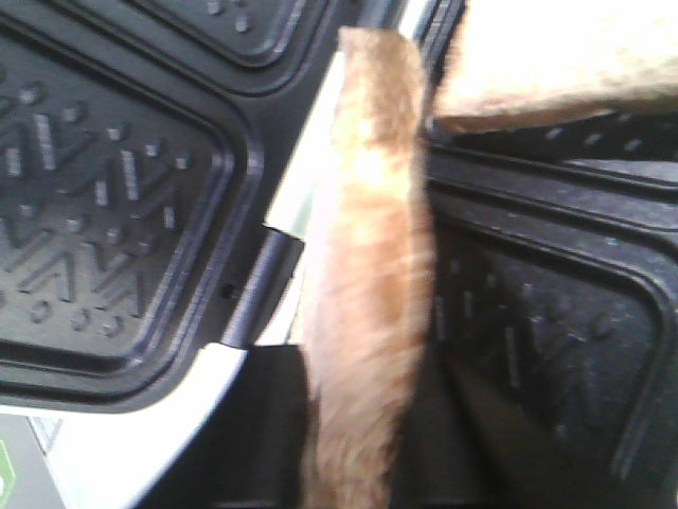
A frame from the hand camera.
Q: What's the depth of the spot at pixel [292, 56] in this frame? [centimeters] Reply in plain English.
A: The spot at pixel [292, 56] appears at a camera distance of 20.1 cm.
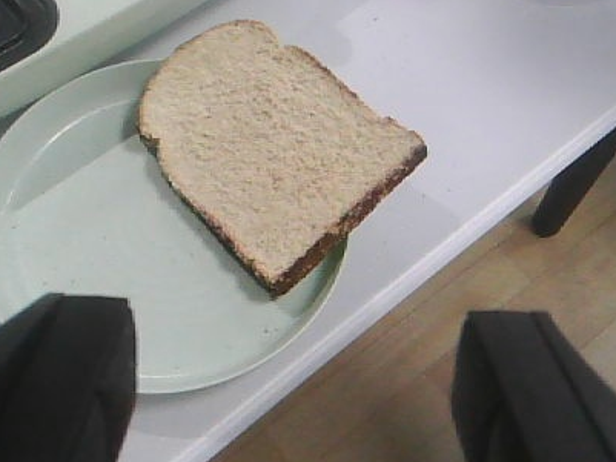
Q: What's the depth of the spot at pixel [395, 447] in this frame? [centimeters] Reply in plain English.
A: The spot at pixel [395, 447] appears at a camera distance of 113.6 cm.
